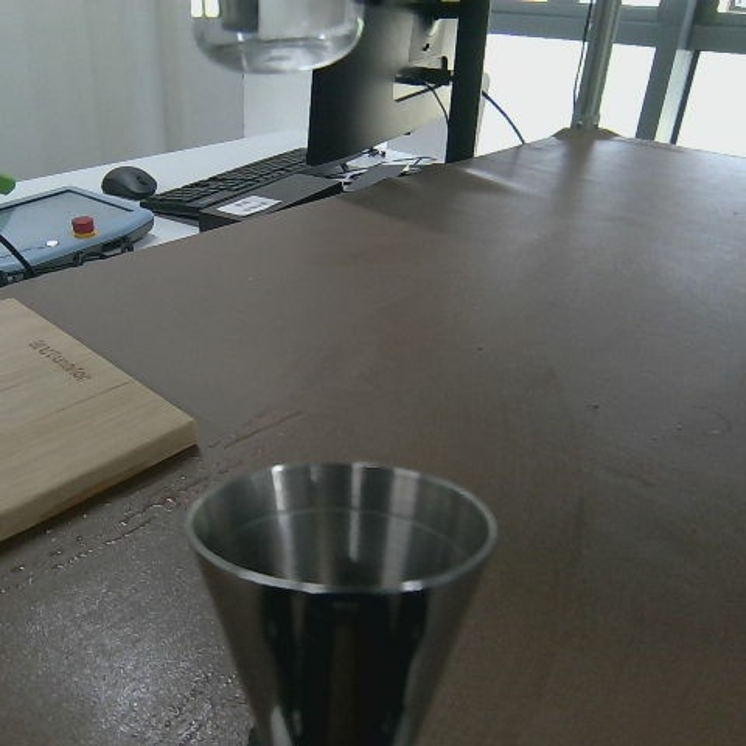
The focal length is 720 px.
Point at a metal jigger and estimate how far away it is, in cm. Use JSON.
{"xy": [341, 568], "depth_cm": 13.3}
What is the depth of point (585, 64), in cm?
112.4
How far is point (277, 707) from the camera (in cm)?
10.8
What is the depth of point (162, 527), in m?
0.364
